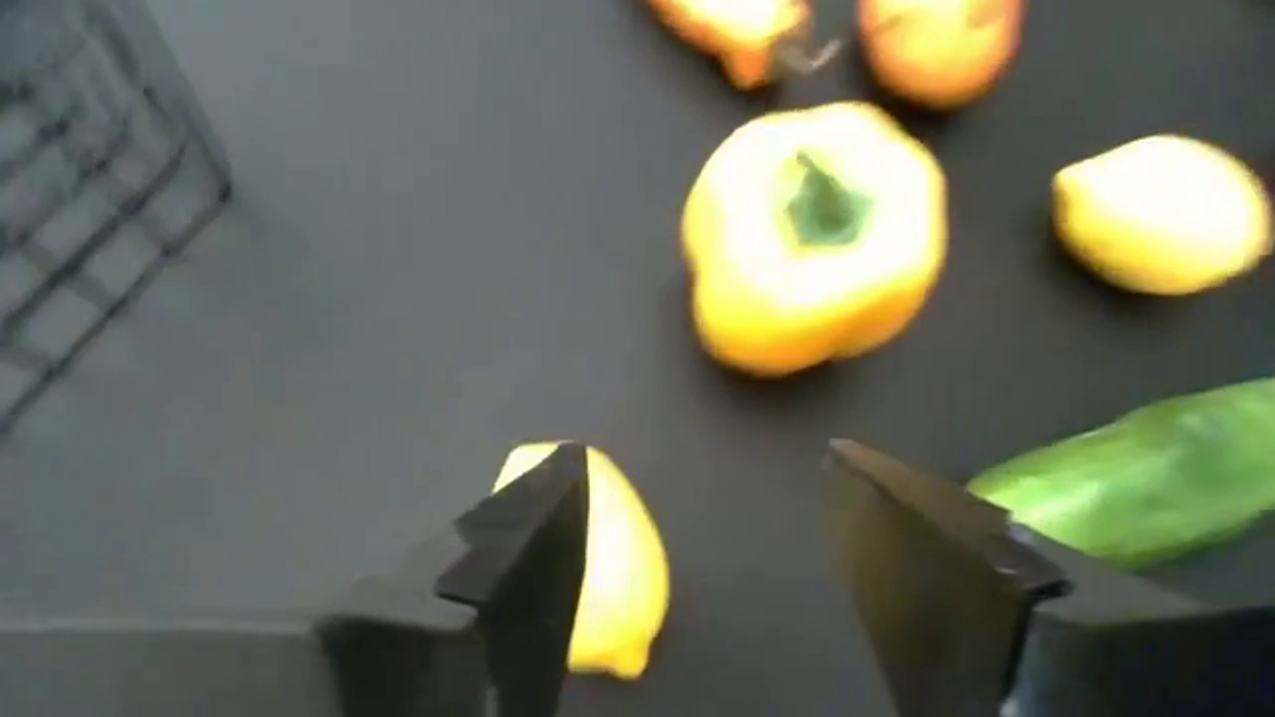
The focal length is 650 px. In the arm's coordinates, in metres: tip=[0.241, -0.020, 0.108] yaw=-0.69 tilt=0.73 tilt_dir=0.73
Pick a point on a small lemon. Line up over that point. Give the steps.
Small lemon: at (606, 568)
Where the gripper would land: (645, 531)
Error right in the picture ≈ -0.010 m
Error up in the picture ≈ -0.010 m
Picture right, in the arm's axes = (cos(yaw), sin(yaw)) = (cos(-0.69), sin(-0.69)) = (0.771, -0.637)
Picture up, in the arm's axes = (-sin(yaw), cos(yaw)) = (0.637, 0.771)
Move = error right × picture right + error up × picture up = -0.010 × (0.771, -0.637) + (-0.010) × (0.637, 0.771) = (-0.014, -0.001) m
Goal = tip + move = (0.241, -0.020) + (-0.014, -0.001) = (0.227, -0.021) m
Length of the move = √((-0.014)² + (-0.001)²) = 0.014 m
Lined up to begin with (within 0.02 m)? 0.014 < 0.02, so yes
